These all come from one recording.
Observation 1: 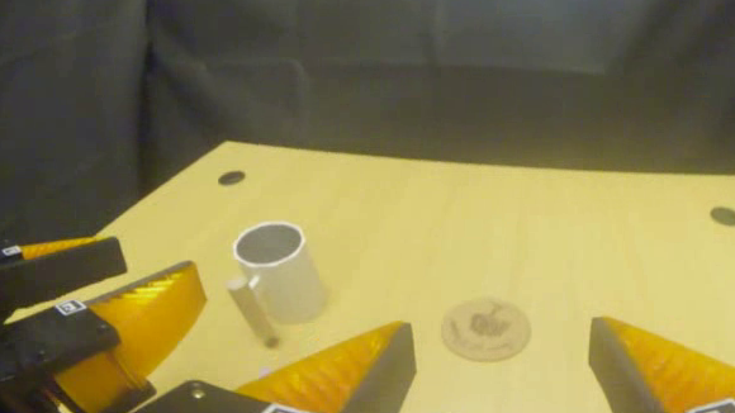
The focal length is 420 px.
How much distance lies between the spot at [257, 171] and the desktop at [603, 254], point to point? About 24.8 inches
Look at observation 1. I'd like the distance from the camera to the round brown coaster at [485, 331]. About 14.8 inches
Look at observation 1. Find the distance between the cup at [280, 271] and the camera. About 14.7 inches
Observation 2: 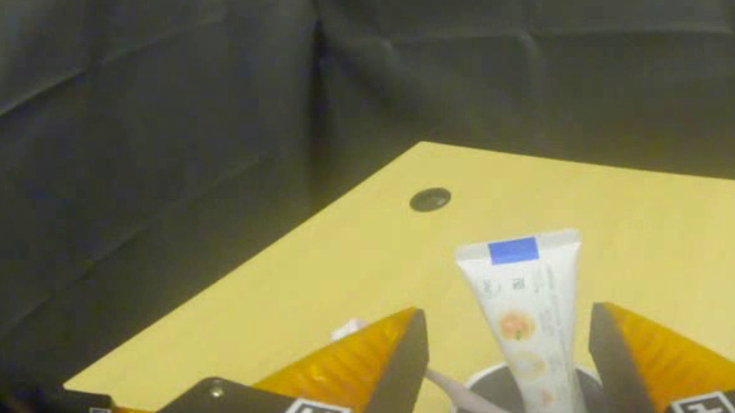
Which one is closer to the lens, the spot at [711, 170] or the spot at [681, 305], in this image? The spot at [681, 305]
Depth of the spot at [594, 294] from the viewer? About 11.9 inches
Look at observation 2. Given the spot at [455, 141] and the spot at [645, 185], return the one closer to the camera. The spot at [645, 185]
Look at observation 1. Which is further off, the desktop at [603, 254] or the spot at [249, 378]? The desktop at [603, 254]
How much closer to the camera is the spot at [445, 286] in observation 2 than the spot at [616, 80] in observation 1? 6.8 inches
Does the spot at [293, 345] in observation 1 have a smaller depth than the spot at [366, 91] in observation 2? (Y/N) Y
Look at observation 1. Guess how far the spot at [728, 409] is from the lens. About 2.1 inches
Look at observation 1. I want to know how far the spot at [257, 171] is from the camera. About 31.2 inches
